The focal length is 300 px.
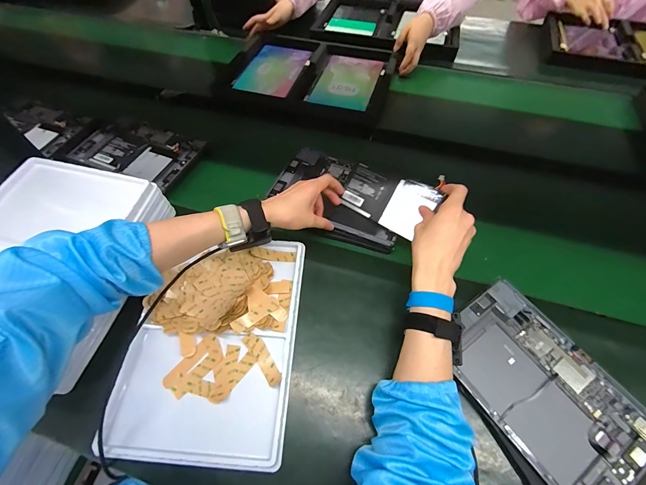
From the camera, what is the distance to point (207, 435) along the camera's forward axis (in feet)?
1.297

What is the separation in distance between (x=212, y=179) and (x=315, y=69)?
0.439 meters

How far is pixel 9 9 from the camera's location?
45.00 inches

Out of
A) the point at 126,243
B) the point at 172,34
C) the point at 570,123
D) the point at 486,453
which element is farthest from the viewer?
the point at 172,34

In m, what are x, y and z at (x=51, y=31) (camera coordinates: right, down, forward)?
(-0.974, -0.757, 1.069)

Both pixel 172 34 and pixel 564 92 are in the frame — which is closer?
pixel 564 92

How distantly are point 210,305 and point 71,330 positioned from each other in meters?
0.191

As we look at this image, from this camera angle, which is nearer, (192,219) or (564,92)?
(192,219)

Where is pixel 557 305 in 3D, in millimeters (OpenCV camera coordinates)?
(375, 100, 478)

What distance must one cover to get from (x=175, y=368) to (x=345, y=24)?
1094 millimetres

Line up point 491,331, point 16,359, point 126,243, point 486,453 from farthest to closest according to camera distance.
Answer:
point 491,331, point 486,453, point 126,243, point 16,359

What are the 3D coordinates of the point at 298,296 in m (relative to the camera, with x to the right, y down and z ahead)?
(-0.040, 0.088, 0.489)

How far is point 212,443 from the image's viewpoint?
0.392 m

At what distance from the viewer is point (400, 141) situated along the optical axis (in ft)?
2.240

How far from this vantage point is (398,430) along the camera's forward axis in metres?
0.328

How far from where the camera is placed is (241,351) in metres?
0.444

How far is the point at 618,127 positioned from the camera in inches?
28.61

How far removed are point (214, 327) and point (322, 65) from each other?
74.7 cm

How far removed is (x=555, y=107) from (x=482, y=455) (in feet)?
2.810

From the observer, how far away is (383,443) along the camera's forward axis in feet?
1.080

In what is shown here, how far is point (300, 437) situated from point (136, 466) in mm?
212

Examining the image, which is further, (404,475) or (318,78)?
(318,78)

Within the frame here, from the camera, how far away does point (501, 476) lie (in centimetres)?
36.8
